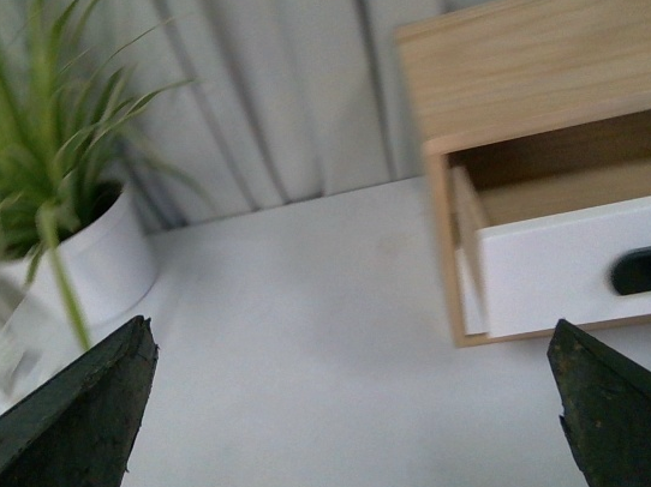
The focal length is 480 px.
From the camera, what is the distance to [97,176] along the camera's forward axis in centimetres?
55.2

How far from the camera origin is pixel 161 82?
553 millimetres

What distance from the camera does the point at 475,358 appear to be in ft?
1.368

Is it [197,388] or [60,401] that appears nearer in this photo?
[60,401]

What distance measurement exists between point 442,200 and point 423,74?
131 millimetres

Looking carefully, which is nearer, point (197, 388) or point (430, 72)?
point (430, 72)

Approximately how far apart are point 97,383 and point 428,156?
269 mm

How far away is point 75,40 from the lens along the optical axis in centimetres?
50.4

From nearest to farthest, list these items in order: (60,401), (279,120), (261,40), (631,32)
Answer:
(60,401), (631,32), (261,40), (279,120)

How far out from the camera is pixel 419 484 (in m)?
0.350

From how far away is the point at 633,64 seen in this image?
0.317 meters

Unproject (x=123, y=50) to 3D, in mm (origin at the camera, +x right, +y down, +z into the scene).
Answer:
(-229, -218, 528)

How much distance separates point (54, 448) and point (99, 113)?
1.767 feet

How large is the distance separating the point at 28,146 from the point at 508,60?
0.442 meters

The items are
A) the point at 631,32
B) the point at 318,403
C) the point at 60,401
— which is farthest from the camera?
the point at 318,403

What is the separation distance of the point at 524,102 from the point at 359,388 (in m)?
0.266

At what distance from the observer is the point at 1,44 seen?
492 millimetres

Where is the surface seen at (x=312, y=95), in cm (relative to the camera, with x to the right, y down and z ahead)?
(-1.6, -18.0, 58.0)

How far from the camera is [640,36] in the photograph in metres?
0.347

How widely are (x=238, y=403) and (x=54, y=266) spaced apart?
214 millimetres

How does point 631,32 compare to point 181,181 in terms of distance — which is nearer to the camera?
point 631,32

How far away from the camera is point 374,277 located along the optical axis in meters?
0.535

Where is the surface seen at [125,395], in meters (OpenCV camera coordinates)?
(-0.035, 0.027, 0.083)
